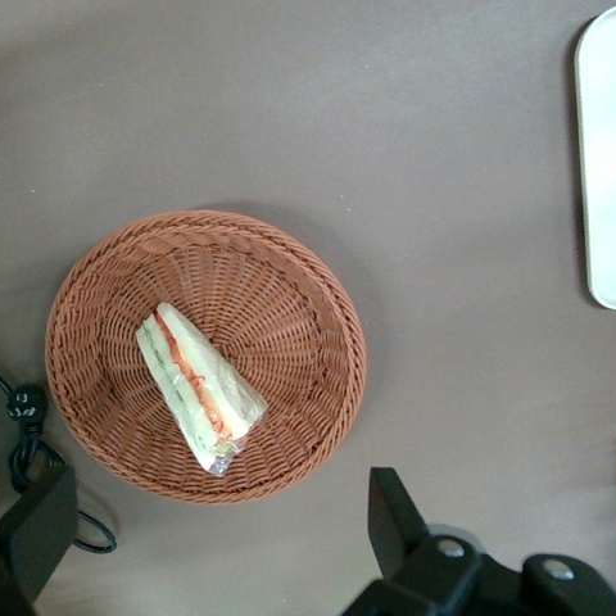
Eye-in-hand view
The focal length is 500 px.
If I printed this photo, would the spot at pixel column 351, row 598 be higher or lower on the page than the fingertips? Lower
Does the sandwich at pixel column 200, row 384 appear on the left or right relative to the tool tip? Left
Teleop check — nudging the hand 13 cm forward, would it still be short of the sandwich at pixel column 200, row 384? Yes
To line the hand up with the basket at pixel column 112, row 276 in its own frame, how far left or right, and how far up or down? 4.9 in to the left and 1.5 in up
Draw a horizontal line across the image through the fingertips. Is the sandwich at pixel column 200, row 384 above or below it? Above
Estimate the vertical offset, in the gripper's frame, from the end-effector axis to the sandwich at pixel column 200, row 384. 1.9 in down
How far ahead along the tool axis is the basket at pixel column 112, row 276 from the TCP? 11.8 in
